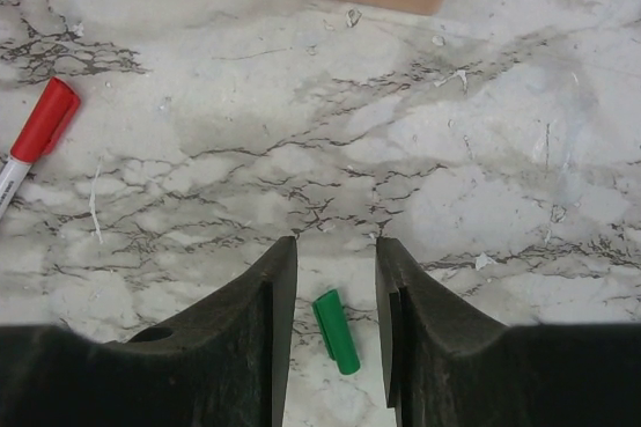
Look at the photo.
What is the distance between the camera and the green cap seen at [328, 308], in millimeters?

219 mm

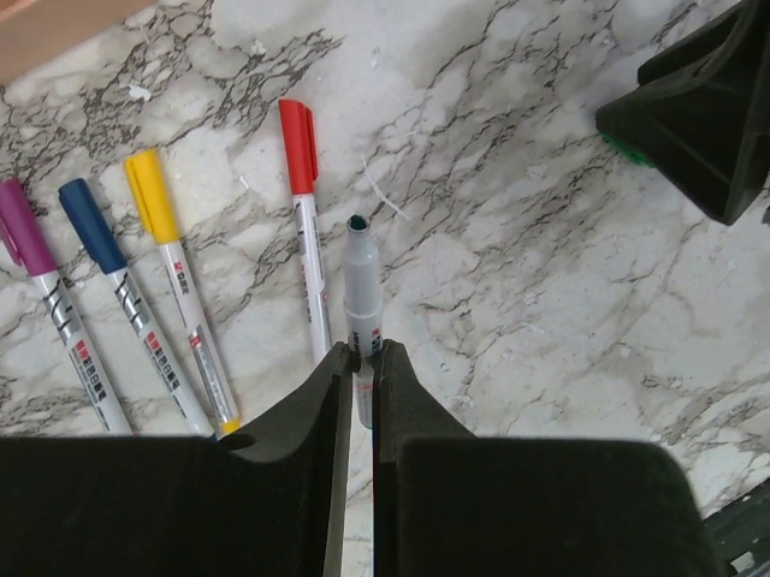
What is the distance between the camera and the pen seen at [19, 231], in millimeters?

199 mm

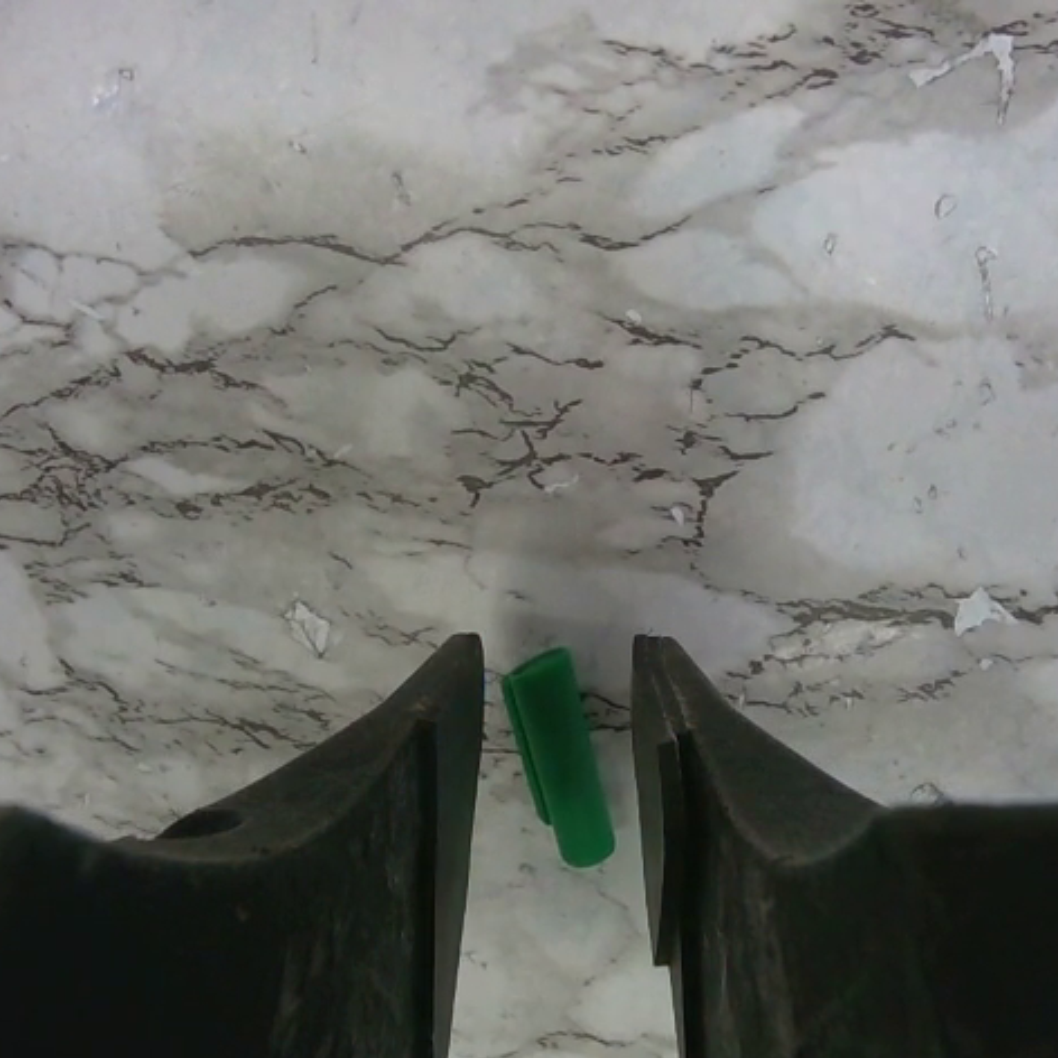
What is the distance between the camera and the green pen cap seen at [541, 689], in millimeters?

159 mm

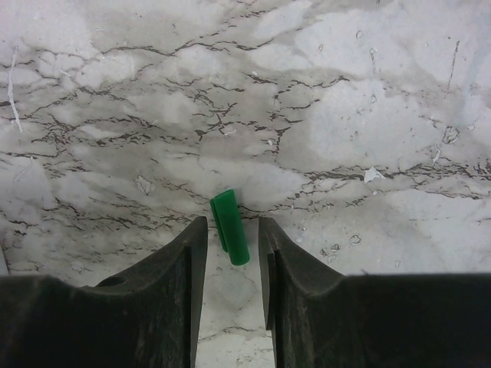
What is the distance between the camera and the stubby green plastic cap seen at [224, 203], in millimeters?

158 mm

